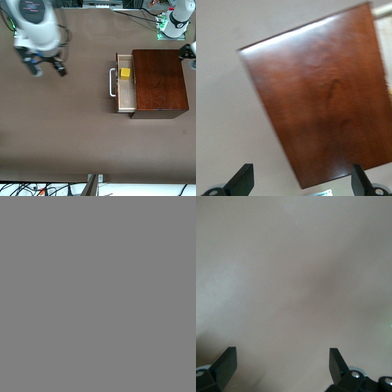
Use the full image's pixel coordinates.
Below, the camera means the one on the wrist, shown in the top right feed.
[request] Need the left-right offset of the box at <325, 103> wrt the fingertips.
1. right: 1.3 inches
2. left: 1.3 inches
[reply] 1
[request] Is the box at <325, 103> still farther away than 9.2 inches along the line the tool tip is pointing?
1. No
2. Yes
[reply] 1
